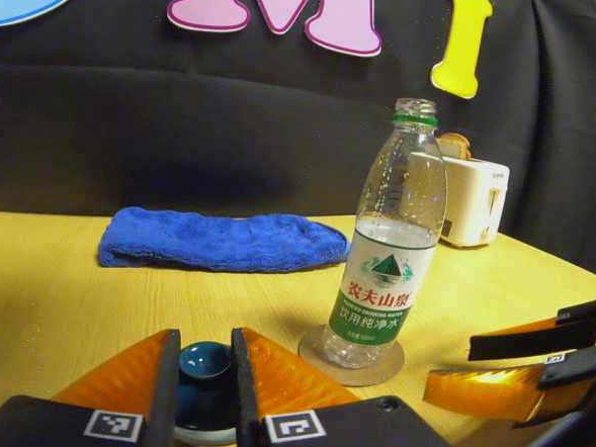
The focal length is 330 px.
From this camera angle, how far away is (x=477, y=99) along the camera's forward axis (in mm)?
608

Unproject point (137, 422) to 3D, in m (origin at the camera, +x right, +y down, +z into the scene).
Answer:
(-0.035, 0.060, 0.062)

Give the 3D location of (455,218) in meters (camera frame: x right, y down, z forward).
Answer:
(0.289, 0.000, 0.542)

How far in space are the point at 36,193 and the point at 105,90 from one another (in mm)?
235

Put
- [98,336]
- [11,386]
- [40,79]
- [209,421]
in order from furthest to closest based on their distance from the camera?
[40,79]
[98,336]
[11,386]
[209,421]

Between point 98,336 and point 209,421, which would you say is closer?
point 209,421

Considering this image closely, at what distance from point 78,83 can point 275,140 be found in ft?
1.030

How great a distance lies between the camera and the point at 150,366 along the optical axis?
3.95 inches

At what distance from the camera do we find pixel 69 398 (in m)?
0.067

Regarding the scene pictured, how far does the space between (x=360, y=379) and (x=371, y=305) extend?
0.250ft

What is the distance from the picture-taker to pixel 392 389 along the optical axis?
22.7 cm

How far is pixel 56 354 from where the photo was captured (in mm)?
191

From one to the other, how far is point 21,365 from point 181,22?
479 millimetres

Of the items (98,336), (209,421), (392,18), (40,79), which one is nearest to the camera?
(209,421)

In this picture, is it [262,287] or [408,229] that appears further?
[262,287]

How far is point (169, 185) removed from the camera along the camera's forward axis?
0.483m

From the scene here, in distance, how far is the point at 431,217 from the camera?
0.202 m

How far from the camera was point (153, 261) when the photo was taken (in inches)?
15.21

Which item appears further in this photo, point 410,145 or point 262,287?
point 262,287

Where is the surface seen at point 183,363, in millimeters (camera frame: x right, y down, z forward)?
(-41, 65, 114)

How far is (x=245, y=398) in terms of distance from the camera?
0.288ft

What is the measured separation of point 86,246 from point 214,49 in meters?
0.365

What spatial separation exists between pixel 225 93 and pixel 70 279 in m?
0.352
